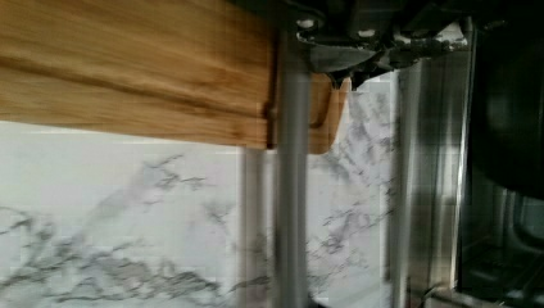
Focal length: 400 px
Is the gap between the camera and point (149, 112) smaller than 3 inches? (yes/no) no
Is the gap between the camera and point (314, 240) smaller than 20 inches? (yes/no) yes
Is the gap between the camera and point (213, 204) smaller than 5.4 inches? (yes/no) no
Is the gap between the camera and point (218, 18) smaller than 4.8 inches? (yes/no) no
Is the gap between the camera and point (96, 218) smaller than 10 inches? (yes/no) yes
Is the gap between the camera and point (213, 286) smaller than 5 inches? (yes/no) no
